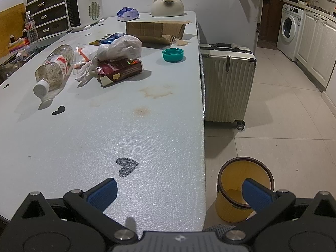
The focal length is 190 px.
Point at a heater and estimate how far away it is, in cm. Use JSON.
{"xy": [85, 9], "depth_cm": 72.6}
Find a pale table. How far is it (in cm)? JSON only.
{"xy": [83, 143], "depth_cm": 23.0}
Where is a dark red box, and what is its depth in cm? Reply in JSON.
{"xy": [120, 71], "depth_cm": 33.7}
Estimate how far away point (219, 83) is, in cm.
106.6
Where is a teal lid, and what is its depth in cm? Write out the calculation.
Position in the image: (172, 55)
Edges: (162, 55), (184, 55)
Span in the image = 184 - 162 = 22 px
Physical span ≈ 4.8 cm
Depth = focal length * physical span / span in the image = 190 * 4.8 / 22 = 41.5 cm
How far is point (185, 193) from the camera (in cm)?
18.0
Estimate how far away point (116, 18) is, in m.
0.897
